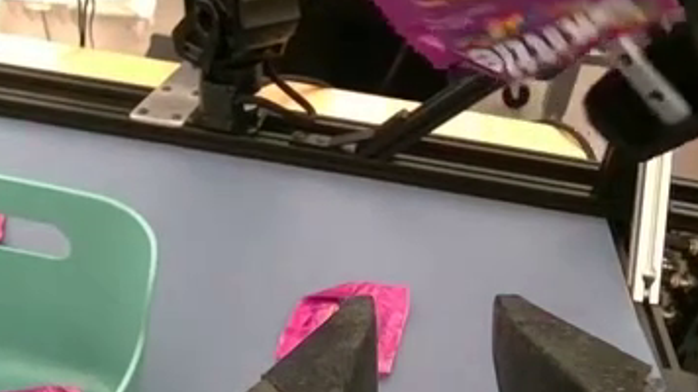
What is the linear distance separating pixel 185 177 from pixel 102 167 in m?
0.071

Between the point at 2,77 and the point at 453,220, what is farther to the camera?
the point at 2,77

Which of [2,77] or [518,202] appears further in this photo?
[2,77]

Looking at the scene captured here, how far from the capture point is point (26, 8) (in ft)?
5.422

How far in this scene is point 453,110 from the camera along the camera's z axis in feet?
1.792

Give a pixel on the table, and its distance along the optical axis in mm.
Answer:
[508,238], 528 mm

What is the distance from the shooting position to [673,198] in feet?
1.922

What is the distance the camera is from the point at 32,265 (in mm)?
338

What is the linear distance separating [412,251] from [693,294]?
306 mm

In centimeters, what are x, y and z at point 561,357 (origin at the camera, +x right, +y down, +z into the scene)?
(2.7, 2.0, 7.8)

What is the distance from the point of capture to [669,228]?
569 millimetres

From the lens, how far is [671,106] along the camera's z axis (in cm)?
25.4

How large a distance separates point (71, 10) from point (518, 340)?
5.664 feet

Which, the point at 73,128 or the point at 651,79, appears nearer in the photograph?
the point at 651,79

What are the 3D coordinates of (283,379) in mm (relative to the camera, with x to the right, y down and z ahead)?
(-8, 22, 75)

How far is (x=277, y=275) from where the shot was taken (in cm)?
46.2

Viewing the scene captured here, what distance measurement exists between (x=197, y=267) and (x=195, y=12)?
0.214m

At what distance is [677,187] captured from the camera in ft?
1.949
